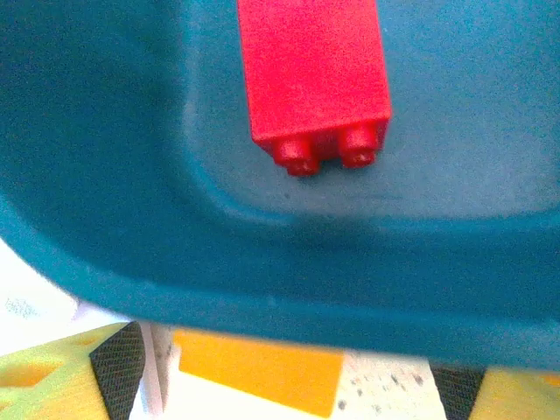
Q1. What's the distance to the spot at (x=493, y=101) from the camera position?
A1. Close to 9.6 cm.

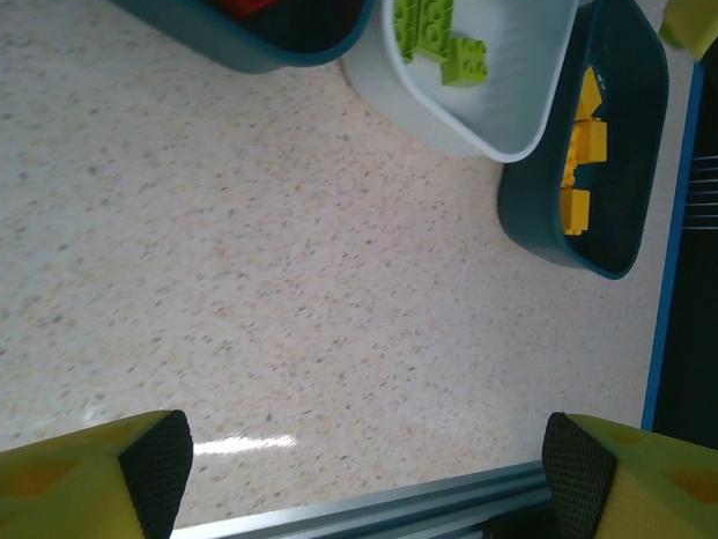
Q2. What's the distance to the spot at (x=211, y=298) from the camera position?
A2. Close to 26.1 cm.

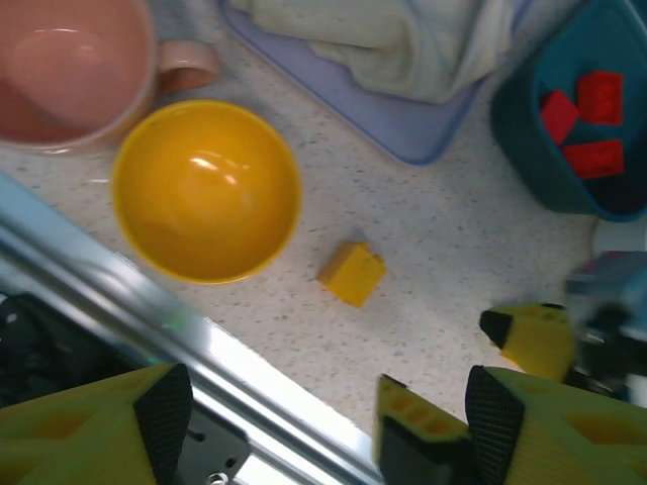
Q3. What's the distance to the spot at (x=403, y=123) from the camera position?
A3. Close to 33.1 cm.

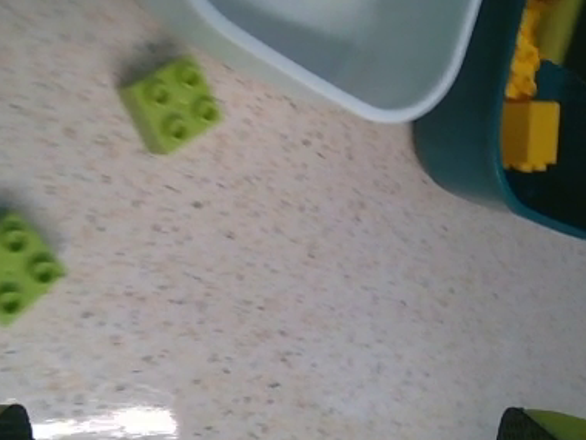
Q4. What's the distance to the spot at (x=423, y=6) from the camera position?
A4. Close to 29.9 cm.

